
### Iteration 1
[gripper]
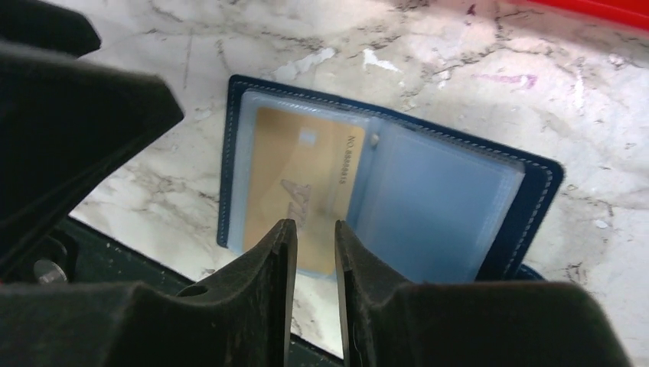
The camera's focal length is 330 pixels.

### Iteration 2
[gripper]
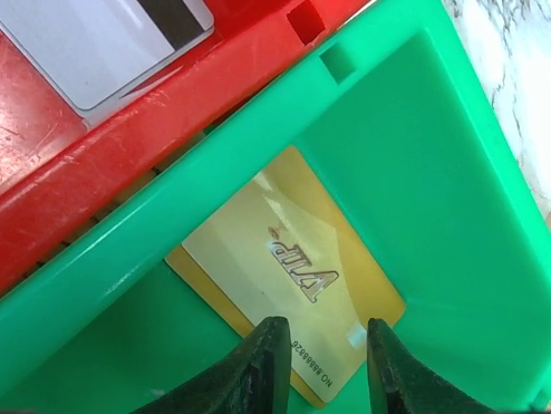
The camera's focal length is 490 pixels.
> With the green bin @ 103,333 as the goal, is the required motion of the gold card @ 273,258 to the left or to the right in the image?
left
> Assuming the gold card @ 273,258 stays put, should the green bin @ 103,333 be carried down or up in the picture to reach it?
up
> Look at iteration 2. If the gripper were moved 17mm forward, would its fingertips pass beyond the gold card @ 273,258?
Nope
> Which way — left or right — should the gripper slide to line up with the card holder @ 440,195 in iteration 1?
right
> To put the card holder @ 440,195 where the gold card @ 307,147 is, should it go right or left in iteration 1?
left
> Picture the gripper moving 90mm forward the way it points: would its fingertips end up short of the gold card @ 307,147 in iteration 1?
Nope
